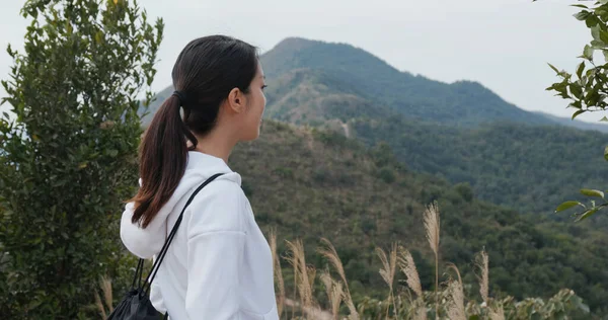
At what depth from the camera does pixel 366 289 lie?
52.0 ft

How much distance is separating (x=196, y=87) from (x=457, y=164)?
135 ft

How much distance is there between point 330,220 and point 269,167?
4276 mm

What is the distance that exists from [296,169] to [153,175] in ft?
85.0

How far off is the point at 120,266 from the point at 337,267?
1.46 meters

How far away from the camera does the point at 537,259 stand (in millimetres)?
21984

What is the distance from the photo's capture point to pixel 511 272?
20.4m

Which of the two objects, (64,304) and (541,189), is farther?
(541,189)

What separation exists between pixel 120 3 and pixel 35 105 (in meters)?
0.70

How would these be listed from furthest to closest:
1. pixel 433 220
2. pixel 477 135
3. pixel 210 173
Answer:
1. pixel 477 135
2. pixel 433 220
3. pixel 210 173

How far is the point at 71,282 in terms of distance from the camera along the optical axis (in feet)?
10.3

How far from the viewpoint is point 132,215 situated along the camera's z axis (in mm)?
1281

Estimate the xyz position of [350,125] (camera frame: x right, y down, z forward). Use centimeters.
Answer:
(293, -222, 4103)

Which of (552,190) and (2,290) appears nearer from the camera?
(2,290)

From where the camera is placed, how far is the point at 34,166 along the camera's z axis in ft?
10.00

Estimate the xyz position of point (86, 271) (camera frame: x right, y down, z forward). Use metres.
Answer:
(-1.05, 0.54, 3.12)

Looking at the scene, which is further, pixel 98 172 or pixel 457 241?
pixel 457 241

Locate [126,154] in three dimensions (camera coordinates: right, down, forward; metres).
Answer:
(-0.89, -0.03, 3.22)

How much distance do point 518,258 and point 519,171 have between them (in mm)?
18803

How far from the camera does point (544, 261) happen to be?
21.8 meters

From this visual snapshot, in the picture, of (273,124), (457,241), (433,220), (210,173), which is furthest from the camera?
(273,124)

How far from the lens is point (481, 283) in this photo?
2.36m

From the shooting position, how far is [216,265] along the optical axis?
3.46 feet
